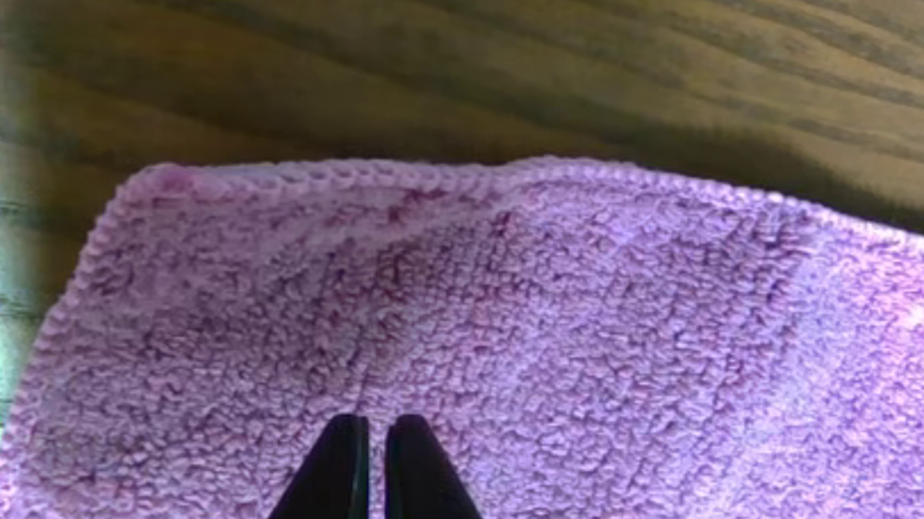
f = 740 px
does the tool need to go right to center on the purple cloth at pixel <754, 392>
Yes.
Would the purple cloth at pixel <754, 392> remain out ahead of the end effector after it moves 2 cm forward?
Yes.
